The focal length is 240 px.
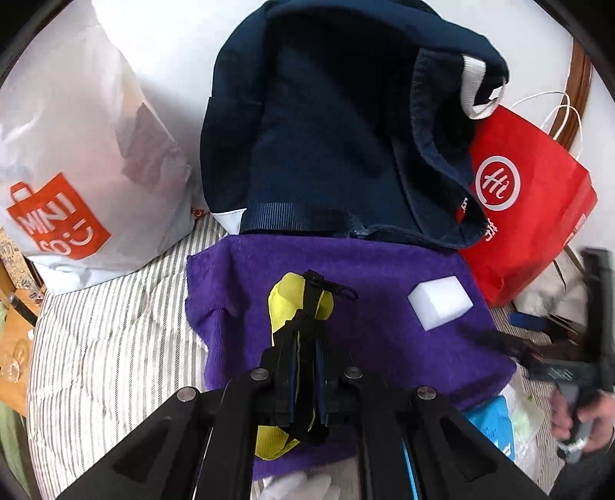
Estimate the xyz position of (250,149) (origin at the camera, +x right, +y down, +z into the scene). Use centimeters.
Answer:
(-6.0, -13.4, 24.0)

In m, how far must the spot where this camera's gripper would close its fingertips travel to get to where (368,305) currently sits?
0.14

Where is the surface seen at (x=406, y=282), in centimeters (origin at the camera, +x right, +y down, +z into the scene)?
(13.0, 1.9, 28.0)

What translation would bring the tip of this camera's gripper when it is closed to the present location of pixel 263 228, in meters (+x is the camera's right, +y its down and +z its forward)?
(-0.037, -0.071, 0.087)

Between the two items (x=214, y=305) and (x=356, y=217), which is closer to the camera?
(x=214, y=305)

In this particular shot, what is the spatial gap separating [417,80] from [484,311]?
0.29 m

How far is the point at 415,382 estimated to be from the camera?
20.3 centimetres

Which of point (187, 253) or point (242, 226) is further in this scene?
point (187, 253)

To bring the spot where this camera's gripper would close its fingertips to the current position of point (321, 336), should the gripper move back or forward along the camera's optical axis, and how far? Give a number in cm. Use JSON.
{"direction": "back", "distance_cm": 2.6}

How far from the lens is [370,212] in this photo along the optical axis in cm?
28.5

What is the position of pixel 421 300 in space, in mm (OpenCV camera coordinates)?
(136, 39, 247)

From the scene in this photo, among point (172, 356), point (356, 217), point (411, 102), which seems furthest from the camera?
point (356, 217)

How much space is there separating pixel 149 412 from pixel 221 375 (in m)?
0.09

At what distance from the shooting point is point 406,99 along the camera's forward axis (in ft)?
0.53

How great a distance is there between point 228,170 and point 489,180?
1.191 ft

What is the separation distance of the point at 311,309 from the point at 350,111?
0.747ft

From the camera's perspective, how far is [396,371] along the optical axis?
209mm

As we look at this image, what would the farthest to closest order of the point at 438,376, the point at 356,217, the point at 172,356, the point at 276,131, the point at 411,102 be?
the point at 356,217
the point at 276,131
the point at 438,376
the point at 172,356
the point at 411,102

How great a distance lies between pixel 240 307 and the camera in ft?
0.70

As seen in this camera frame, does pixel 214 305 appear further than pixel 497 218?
No

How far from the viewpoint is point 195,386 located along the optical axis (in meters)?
0.17

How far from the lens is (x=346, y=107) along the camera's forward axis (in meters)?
0.22

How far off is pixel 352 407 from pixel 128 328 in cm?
22.5

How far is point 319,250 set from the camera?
9.87 inches

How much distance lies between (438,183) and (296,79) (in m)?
0.22

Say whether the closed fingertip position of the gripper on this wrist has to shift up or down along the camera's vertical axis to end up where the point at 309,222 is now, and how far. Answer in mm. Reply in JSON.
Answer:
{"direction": "up", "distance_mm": 80}

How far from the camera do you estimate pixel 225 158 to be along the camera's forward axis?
9.00 inches
